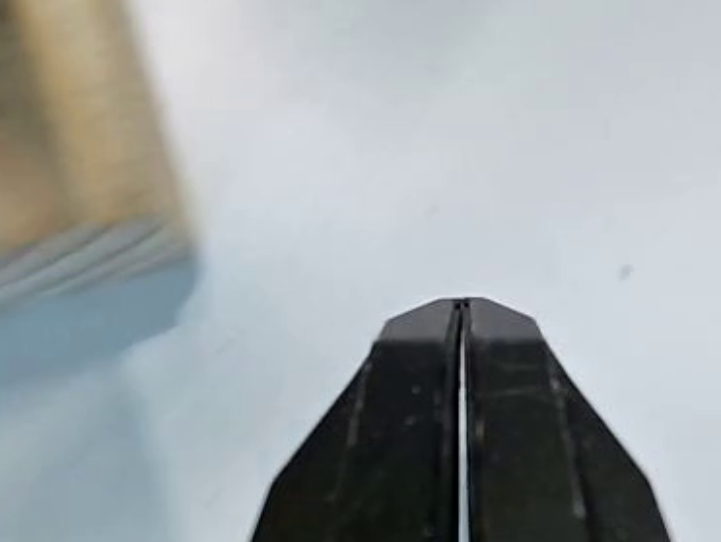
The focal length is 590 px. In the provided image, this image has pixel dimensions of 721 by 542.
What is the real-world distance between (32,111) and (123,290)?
3.3cm

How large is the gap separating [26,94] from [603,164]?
11.4 centimetres

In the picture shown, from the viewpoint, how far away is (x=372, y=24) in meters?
0.132

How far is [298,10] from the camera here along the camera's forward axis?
13.1cm

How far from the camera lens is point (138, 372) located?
112mm

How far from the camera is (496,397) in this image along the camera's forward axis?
0.214ft

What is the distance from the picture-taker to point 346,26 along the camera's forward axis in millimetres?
131

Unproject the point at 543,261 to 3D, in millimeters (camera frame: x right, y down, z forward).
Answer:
(40, -2, 123)

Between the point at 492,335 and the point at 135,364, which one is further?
the point at 135,364

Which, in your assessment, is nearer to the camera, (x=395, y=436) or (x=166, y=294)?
(x=395, y=436)

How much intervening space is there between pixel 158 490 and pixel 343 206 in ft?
0.200

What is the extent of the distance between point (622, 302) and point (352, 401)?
8.0cm

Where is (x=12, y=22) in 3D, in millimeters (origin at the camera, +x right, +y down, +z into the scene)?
(-58, -42, 111)

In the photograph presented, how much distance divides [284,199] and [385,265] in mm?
24

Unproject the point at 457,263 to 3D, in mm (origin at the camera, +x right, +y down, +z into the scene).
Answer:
(20, -2, 121)

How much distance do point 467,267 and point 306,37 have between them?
0.060m

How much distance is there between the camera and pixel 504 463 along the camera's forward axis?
0.193 ft

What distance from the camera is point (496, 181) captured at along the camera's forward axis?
0.127 m

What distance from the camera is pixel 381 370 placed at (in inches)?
2.82

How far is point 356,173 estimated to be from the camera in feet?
0.406
